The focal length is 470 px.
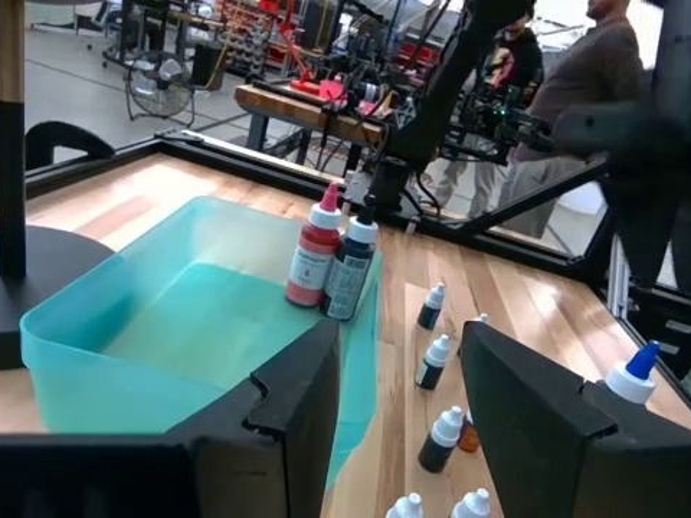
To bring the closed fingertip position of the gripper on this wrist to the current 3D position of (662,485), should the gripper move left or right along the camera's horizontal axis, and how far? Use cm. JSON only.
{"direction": "right", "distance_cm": 1.7}

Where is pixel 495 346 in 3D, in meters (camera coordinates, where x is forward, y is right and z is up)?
(0.088, 0.029, -0.017)

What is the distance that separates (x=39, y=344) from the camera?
23.0cm

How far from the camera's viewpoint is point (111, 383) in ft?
0.77

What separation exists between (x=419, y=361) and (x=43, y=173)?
470 mm

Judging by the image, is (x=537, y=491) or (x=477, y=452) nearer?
(x=537, y=491)

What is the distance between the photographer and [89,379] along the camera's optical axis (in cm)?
23.5

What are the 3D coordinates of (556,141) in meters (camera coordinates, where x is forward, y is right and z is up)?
(0.276, 0.128, 0.071)

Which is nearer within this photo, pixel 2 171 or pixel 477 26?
pixel 2 171

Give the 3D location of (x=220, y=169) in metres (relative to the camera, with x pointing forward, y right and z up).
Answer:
(0.777, -0.203, 0.148)

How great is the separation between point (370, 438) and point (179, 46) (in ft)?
11.91

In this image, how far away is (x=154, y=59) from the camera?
11.147 feet

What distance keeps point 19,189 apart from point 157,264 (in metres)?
0.11

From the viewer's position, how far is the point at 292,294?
1.468 feet

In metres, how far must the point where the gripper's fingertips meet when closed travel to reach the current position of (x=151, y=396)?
0.17

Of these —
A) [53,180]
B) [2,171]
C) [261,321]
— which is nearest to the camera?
[2,171]

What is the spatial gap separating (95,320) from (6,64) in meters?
0.16

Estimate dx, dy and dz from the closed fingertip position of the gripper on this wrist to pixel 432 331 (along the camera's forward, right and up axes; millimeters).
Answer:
(381, 77, -57)

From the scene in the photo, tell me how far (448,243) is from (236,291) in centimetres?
40.9

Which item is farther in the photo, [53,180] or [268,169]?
[268,169]

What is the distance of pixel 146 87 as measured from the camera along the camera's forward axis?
3352 mm

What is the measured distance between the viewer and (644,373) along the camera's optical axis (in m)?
0.29

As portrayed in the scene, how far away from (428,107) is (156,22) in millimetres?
3484

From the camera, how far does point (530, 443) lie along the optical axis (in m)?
0.07

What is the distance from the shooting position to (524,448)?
7.4 cm

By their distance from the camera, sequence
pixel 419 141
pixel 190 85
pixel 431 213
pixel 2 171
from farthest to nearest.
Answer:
pixel 190 85 → pixel 431 213 → pixel 419 141 → pixel 2 171

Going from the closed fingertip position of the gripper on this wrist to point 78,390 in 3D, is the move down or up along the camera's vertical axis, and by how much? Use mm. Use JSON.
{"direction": "down", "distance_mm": 46}
